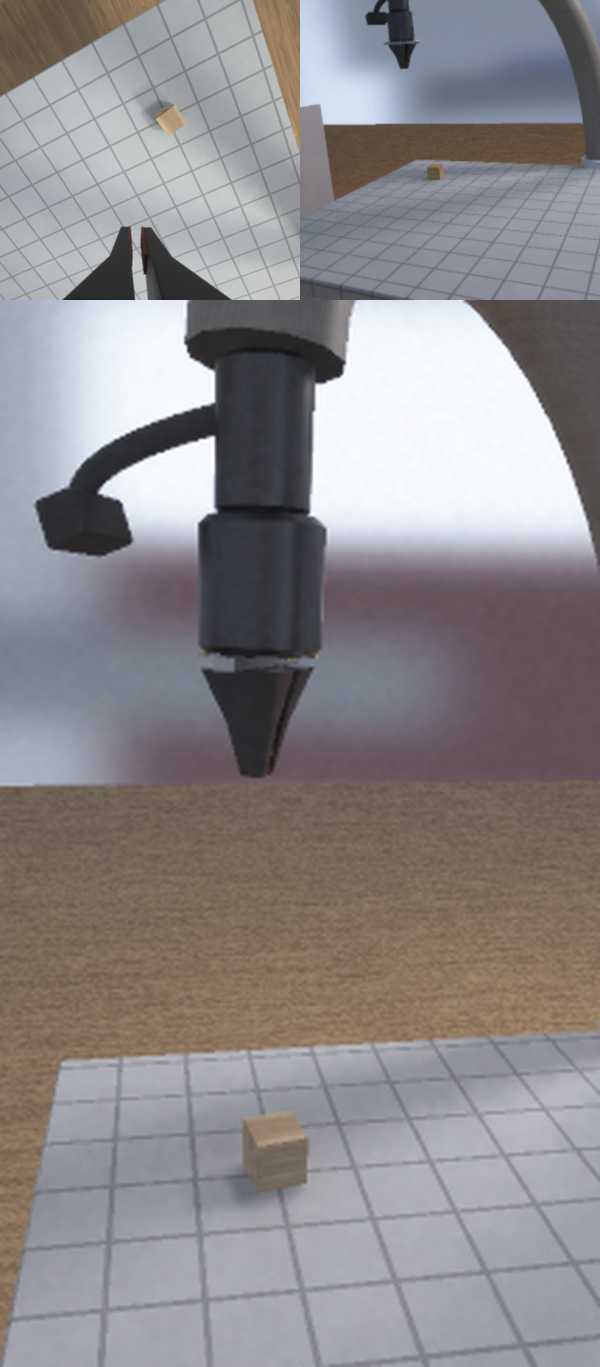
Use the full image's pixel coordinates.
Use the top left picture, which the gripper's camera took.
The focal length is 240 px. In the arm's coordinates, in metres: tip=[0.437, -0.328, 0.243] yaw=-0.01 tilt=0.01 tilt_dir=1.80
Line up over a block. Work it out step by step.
Block: at (170, 118)
Going straight down, the gripper lands at: (125, 123)
Error right in the image ≈ 0.065 m
Error up in the image ≈ 0.015 m
Image right, in the arm's axes = (cos(yaw), sin(yaw)) = (cos(-0.01), sin(-0.01)) = (1.000, -0.010)
Image up, in the arm's axes = (-sin(yaw), cos(yaw)) = (0.010, 1.000)
Move = error right × image right + error up × image up = 0.065 × (1.000, -0.010) + 0.015 × (0.010, 1.000) = (0.065, 0.014) m
Target = tip + move = (0.437, -0.328) + (0.065, 0.014) = (0.502, -0.314) m
Length of the move = √(0.065² + 0.014²) = 0.066 m
Lined up before moving (within 0.02 m)? 0.066 ≥ 0.02, so no
